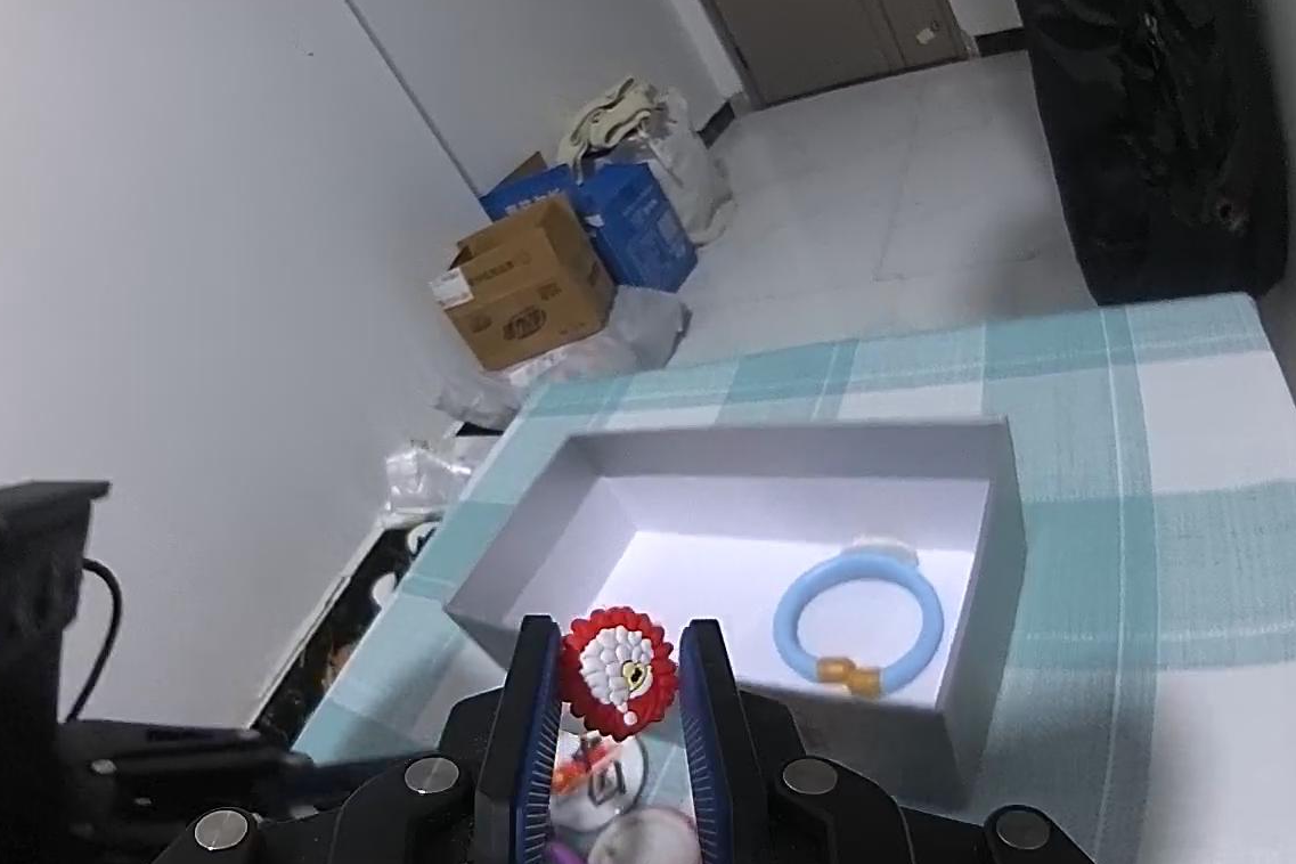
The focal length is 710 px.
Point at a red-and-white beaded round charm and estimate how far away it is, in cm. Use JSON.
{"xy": [614, 654], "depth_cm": 11.2}
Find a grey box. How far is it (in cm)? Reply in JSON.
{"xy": [691, 521], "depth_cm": 30.2}
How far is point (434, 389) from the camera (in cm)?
132.7
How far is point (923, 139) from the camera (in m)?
1.56
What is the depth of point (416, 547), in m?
1.16
